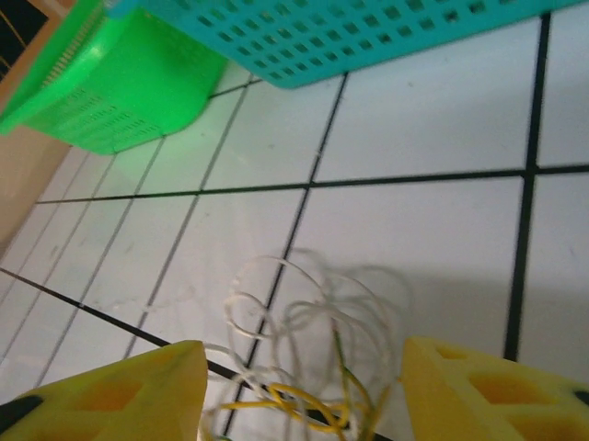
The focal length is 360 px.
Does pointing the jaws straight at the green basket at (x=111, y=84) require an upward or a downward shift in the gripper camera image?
up

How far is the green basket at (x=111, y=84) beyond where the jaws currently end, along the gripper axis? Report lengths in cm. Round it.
21

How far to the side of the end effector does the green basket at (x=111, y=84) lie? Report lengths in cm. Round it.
13 left

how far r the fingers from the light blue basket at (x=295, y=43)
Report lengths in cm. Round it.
16

